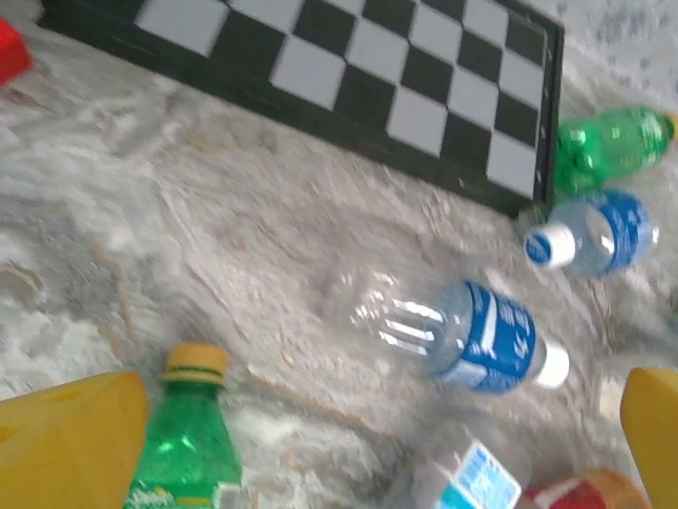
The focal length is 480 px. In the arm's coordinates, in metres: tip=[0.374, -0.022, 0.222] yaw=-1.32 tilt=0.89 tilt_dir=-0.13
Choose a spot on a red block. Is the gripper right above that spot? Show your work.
Red block: at (4, 51)
Where the gripper would land: (233, 396)
Gap right in the image: about -0.141 m
Gap up in the image: about 0.170 m
Image right, in the arm's axes = (cos(yaw), sin(yaw)) = (cos(-1.32), sin(-1.32)) = (0.248, -0.969)
Image up, in the arm's axes = (-sin(yaw), cos(yaw)) = (0.969, 0.248)
Move = gap right * image right + gap up * image up = -0.141 * (0.248, -0.969) + 0.170 * (0.969, 0.248) = (0.130, 0.179) m
New position = tip + move = (0.374, -0.022) + (0.130, 0.179) = (0.504, 0.157) m
Length of the move = sqrt(0.130^2 + 0.179^2) = 0.221 m
Lined up (within 0.02 m)? 0.221 >= 0.02, so no
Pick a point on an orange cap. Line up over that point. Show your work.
Orange cap: at (193, 362)
Where the gripper would land: (233, 396)
Gap right in the image: about -0.026 m
Gap up in the image: about 0.016 m
Image right, in the arm's axes = (cos(yaw), sin(yaw)) = (cos(-1.32), sin(-1.32)) = (0.248, -0.969)
Image up, in the arm's axes = (-sin(yaw), cos(yaw)) = (0.969, 0.248)
Move = gap right * image right + gap up * image up = -0.026 * (0.248, -0.969) + 0.016 * (0.969, 0.248) = (0.009, 0.029) m
New position = tip + move = (0.374, -0.022) + (0.009, 0.029) = (0.383, 0.007) m
Length of the move = sqrt(0.009^2 + 0.029^2) = 0.030 m
Lined up to begin with (within 0.02 m)? 0.030 >= 0.02, so no
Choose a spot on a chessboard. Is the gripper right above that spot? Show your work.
Chessboard: at (346, 33)
Where the gripper would land: (233, 396)
Gap right in the image: about 0.044 m
Gap up in the image: about 0.231 m
Image right, in the arm's axes = (cos(yaw), sin(yaw)) = (cos(-1.32), sin(-1.32)) = (0.248, -0.969)
Image up, in the arm's axes = (-sin(yaw), cos(yaw)) = (0.969, 0.248)
Move = gap right * image right + gap up * image up = 0.044 * (0.248, -0.969) + 0.231 * (0.969, 0.248) = (0.235, 0.015) m
New position = tip + move = (0.374, -0.022) + (0.235, 0.015) = (0.609, -0.007) m
Length of the move = sqrt(0.235^2 + 0.015^2) = 0.235 m
Lined up (within 0.02 m)? 0.235 >= 0.02, so no
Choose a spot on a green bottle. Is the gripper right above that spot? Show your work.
Green bottle: at (607, 146)
Where the gripper would land: (233, 396)
Gap right in the image: about 0.262 m
Gap up in the image: about 0.187 m
Image right, in the arm's axes = (cos(yaw), sin(yaw)) = (cos(-1.32), sin(-1.32)) = (0.248, -0.969)
Image up, in the arm's axes = (-sin(yaw), cos(yaw)) = (0.969, 0.248)
Move = gap right * image right + gap up * image up = 0.262 * (0.248, -0.969) + 0.187 * (0.969, 0.248) = (0.246, -0.208) m
New position = tip + move = (0.374, -0.022) + (0.246, -0.208) = (0.620, -0.230) m
Length of the move = sqrt(0.246^2 + (-0.208)^2) = 0.322 m
Lined up (within 0.02 m)? 0.322 >= 0.02, so no
